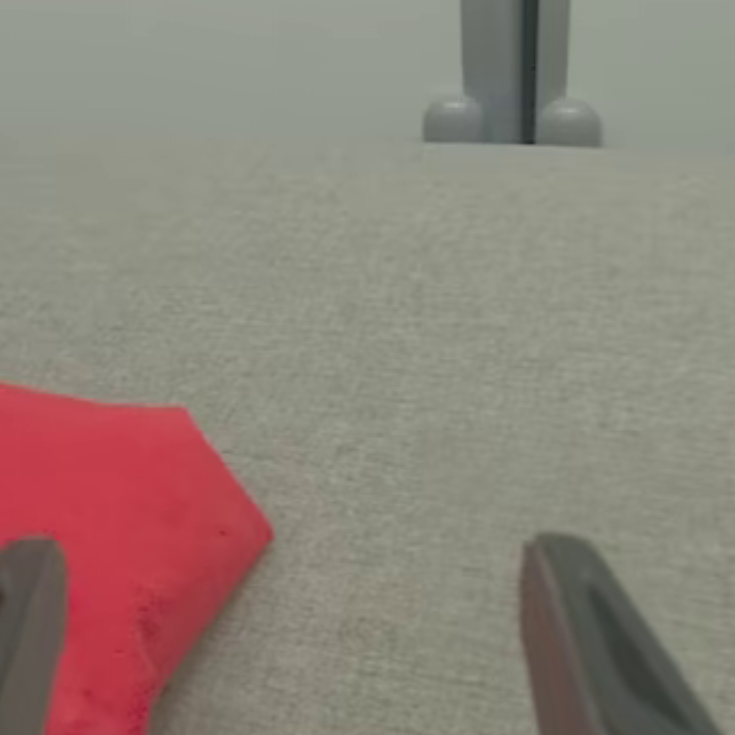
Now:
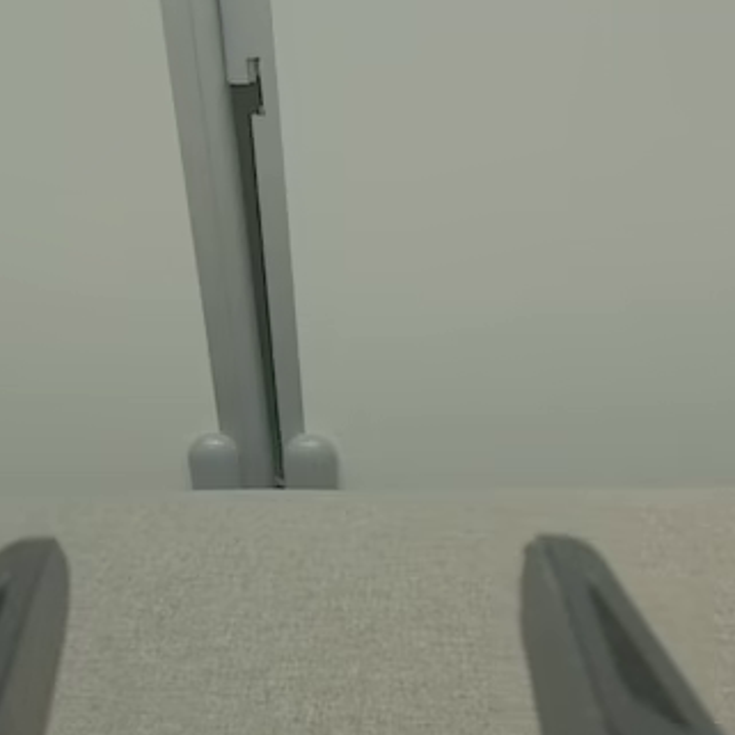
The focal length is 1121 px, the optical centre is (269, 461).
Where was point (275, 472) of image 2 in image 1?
[527, 139]
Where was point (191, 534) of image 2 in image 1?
[455, 188]
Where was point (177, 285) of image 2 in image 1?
out of view
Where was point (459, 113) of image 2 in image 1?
out of view
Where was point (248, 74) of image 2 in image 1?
out of view
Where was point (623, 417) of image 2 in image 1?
out of view
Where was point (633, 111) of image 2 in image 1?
out of view
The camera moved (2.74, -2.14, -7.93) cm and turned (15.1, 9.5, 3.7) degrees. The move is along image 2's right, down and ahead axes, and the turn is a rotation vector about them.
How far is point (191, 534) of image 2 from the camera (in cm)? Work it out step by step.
Same point in image 1: (455, 188)
Lens distortion: small
Corrected for the turn = (455, 188) rotated by (-15.1, -9.5, -3.7) degrees = (256, 486)
Disparity in x = 256 - 191 = 65 px
Pixels from centre = 256 - 269 = -13 px
Depth = (focal length * move right - pixels from centre * move ahead) / disparity = (1121 * 2.74 - (-13) * (-7.93)) / 65 = (3071.54 - 103.09) / 65 = 2968.45 / 65 = 45.7 cm
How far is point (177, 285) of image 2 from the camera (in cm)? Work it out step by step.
Same point in image 1: out of view, so can't triangulate
Depth by eye: about 79.0 cm
